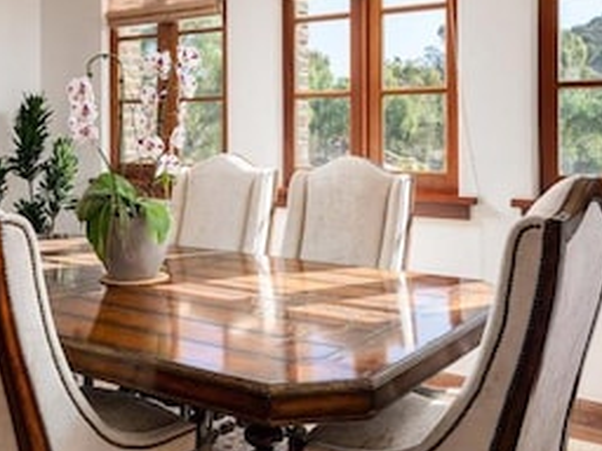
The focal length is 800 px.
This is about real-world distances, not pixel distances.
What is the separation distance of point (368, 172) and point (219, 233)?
0.75m

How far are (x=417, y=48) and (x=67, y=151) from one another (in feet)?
7.76

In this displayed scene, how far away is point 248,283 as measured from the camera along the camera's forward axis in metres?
2.60

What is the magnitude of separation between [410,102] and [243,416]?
8.93 feet

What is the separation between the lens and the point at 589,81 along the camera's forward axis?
3531mm

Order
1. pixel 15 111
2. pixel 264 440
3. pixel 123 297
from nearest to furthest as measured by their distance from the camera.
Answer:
pixel 264 440
pixel 123 297
pixel 15 111

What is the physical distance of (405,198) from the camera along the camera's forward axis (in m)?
3.05

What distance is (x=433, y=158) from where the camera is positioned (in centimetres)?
399

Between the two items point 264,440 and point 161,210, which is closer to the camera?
point 264,440

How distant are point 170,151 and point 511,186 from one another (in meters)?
1.85

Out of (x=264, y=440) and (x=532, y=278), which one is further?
(x=264, y=440)

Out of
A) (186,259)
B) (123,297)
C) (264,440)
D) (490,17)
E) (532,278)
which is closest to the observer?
(532,278)

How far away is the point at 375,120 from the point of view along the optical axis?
4.16 metres

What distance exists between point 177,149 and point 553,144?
1.93 metres

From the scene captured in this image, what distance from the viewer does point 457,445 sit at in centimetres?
163

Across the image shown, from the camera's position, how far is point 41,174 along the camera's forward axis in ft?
17.8

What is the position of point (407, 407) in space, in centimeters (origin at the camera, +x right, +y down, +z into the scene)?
(28, 47, 212)

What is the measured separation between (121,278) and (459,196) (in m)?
1.87

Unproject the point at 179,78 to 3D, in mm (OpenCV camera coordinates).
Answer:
(-377, -456, 2442)

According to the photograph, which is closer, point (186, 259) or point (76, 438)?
point (76, 438)

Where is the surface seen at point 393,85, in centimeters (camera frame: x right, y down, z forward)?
(47, -72, 410)

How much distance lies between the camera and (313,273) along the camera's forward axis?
2.77 metres

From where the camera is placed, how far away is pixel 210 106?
187 inches
